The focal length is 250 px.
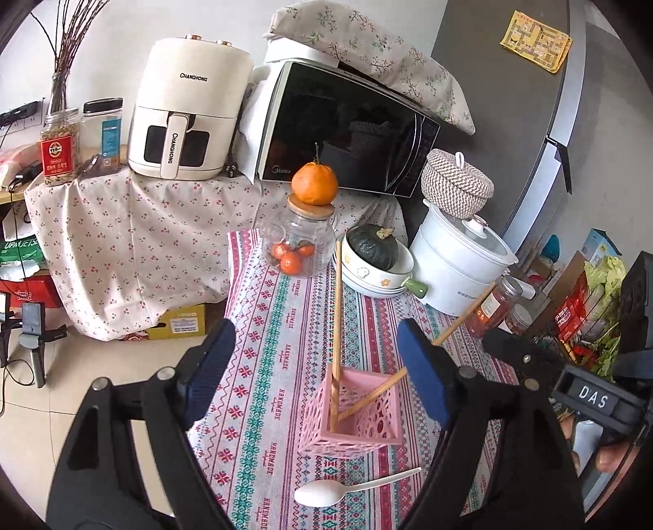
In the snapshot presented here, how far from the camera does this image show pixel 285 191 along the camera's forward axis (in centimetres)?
54.7

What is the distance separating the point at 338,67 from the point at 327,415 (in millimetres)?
520

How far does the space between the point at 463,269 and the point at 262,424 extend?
0.417 m

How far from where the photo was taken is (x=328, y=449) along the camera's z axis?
0.197 metres

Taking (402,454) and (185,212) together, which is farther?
(185,212)

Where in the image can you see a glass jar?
[300,241]

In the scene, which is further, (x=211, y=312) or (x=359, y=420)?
(x=211, y=312)

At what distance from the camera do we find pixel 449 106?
1.617ft

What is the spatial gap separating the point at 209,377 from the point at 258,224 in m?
0.516

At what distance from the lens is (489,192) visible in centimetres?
40.8

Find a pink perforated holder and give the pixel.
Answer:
(347, 444)

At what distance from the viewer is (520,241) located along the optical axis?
0.536 meters

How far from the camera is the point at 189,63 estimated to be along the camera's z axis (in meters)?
0.302

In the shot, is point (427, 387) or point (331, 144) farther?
point (331, 144)

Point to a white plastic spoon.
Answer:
(323, 491)

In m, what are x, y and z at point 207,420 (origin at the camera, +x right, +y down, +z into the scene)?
(-0.119, 0.181, 0.216)

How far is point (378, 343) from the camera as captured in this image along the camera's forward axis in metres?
0.383

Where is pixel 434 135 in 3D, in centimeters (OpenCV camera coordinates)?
(32.4, -32.9, 56.8)

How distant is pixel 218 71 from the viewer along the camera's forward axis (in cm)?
33.9

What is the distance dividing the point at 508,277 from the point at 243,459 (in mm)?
545
